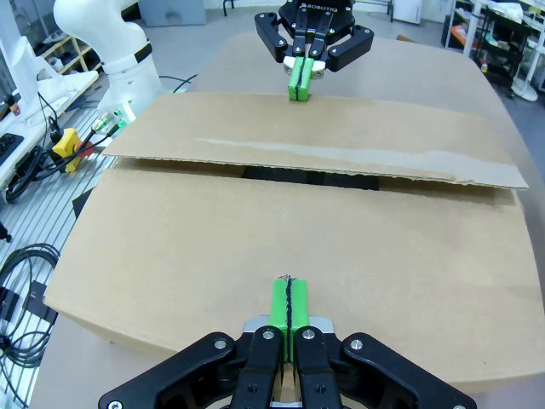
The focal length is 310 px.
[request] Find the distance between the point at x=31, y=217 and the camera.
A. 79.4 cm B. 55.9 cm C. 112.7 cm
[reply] B
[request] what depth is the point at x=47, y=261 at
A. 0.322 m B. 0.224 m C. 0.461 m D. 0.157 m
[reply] C
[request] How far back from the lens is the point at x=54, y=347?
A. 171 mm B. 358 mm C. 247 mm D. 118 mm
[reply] C
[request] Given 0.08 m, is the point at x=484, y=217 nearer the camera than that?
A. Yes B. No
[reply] B
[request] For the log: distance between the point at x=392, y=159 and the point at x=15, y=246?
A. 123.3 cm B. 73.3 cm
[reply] B
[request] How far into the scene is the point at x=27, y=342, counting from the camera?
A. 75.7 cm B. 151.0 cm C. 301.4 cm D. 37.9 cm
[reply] D
